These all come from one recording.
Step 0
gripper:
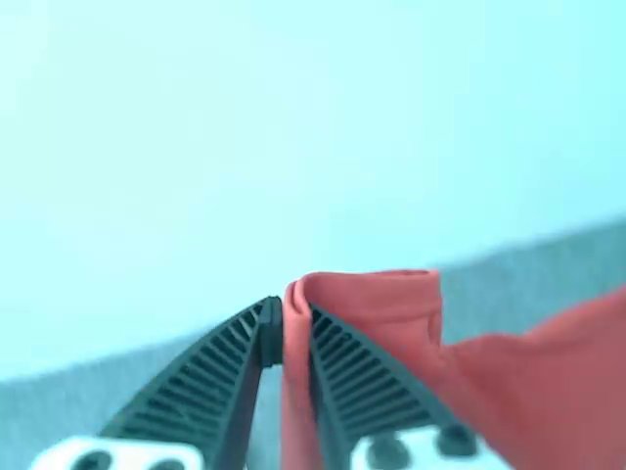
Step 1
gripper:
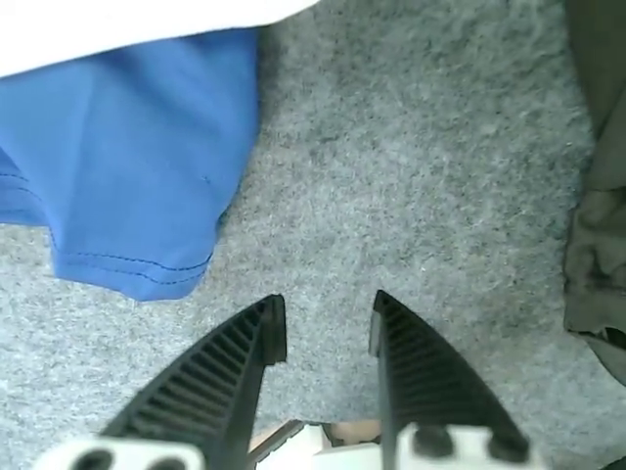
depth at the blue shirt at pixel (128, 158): 13cm
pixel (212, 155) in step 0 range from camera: 47cm
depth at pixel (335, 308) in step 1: 21cm
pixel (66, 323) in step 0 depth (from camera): 56cm
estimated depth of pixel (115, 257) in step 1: 15cm
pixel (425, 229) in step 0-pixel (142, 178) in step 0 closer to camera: Pixel (142, 178) in step 0
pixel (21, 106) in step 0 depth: 41cm
